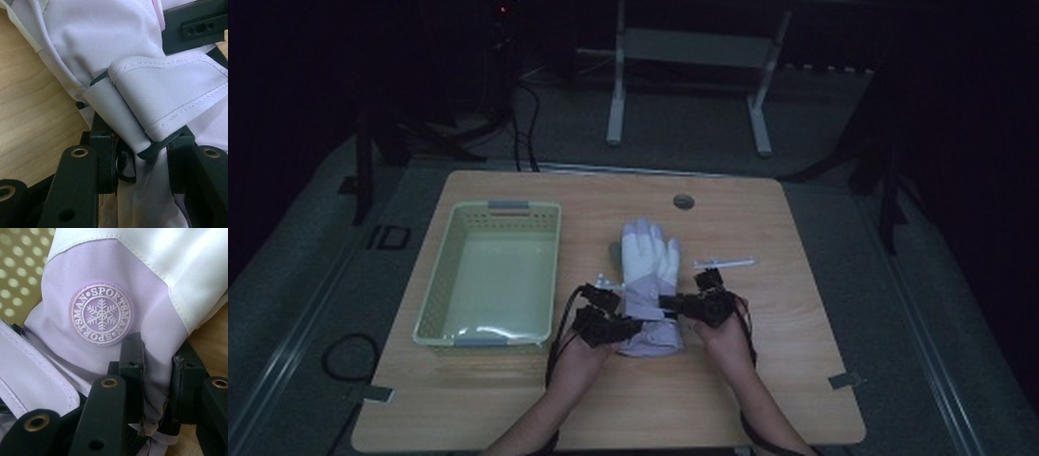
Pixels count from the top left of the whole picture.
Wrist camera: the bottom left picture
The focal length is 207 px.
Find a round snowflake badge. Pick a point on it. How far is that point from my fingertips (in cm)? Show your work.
Where the fingertips would meet: at (149, 354), depth: about 11.2 cm
Round snowflake badge: at (101, 314), depth: about 8.9 cm
Ahead = object depth - fingertip depth = 8.9 - 11.2 = -2.3 cm
Right of the fingertips: about -2.2 cm
Down from the fingertips: about -1.8 cm
Distance = sqrt(ahead^2 + right^2 + down^2) = sqrt((-2.3)^2 + (-2.2)^2 + (-1.8)^2) = 3.7 cm
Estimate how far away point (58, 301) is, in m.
0.090
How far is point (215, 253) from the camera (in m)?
0.077
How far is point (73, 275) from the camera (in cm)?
8.7
